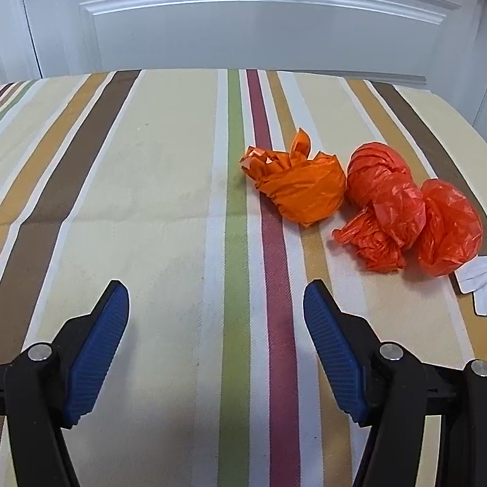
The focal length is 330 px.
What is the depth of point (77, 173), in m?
0.218
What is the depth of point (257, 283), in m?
0.158
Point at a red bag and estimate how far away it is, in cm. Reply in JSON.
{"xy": [451, 238], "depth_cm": 13.0}
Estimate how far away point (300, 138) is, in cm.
17.8
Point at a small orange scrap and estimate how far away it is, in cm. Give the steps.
Pixel: (304, 190)
Edge pixels: (270, 199), (321, 152)
Apparent size = sqrt((321 - 270)^2 + (199 - 152)^2) = 69 px
Real size: about 3.7 cm
Distance from the camera = focal length * real size / apparent size = 330 * 3.7 / 69 = 17.7 cm
